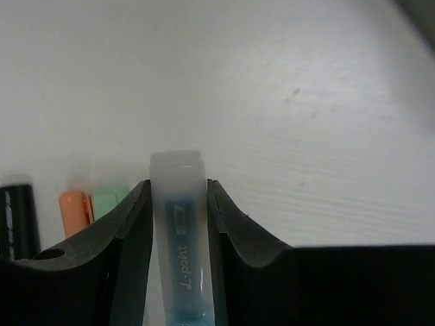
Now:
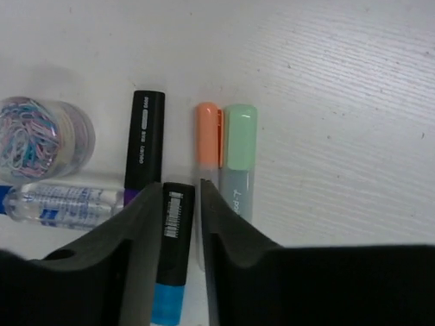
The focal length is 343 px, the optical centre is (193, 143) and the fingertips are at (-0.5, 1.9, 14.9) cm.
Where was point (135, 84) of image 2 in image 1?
out of view
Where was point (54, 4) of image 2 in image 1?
out of view
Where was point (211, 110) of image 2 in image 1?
[72, 200]
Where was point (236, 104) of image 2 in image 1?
[102, 189]
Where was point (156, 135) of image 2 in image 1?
[25, 230]
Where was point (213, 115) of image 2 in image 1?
[76, 204]
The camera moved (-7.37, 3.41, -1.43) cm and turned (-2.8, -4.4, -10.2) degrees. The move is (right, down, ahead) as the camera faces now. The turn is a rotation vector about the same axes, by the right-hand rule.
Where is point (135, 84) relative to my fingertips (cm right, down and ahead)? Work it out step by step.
In image 1: out of view, so can't triangulate
Depth by eye ≈ 26.0 cm
Right of the camera = (x − centre x) × depth ÷ focal length = (135 − 193) × 26.0 ÷ 343 = -4.4 cm
Down from the camera = (y − centre y) × depth ÷ focal length = (84 − 143) × 26.0 ÷ 343 = -4.5 cm
Offset = (right, down, depth) − fingertips = (-4.4, -4.5, 26.0) − (-0.5, 1.9, 14.9) = (-3.9, -6.4, 11.1) cm
If I closed now, would that point be between the fingertips? no
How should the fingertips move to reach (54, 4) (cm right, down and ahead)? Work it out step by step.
In image 1: out of view, so can't triangulate
Depth by eye ≈ 26.9 cm
Right of the camera ≈ -11.0 cm
Down from the camera ≈ -11.1 cm
Offset = (right, down, depth) − fingertips = (-11.0, -11.1, 26.9) − (-0.5, 1.9, 14.9) = (-10.5, -13.0, 12.0) cm
If I closed now, would that point be between the fingertips? no
